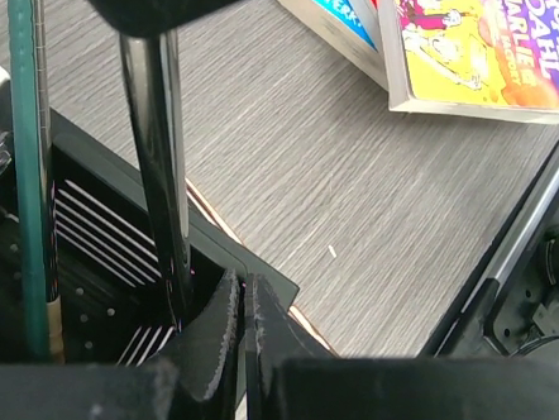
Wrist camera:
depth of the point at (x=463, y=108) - 33.3 centimeters
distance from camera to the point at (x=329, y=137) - 33.2 centimeters
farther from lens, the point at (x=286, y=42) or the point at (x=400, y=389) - the point at (x=286, y=42)
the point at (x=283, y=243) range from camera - 30.5 centimeters
